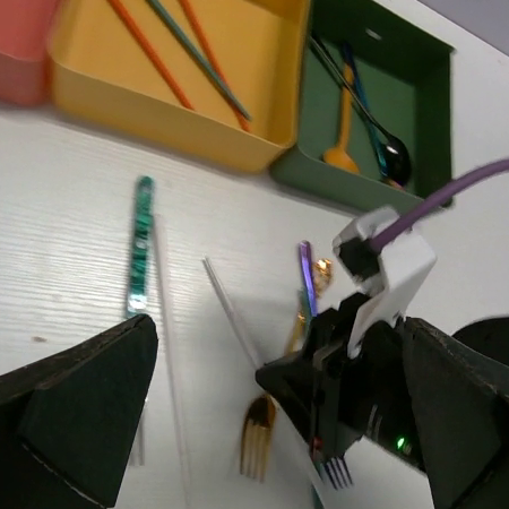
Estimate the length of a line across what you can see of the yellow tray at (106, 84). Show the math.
Physical size ≈ 19.2 cm
Edge pixels: (52, 85), (299, 85)
Size in pixels = 299 - 52 = 247 px
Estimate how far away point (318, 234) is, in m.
0.427
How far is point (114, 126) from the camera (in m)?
0.347
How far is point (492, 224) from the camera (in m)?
0.564
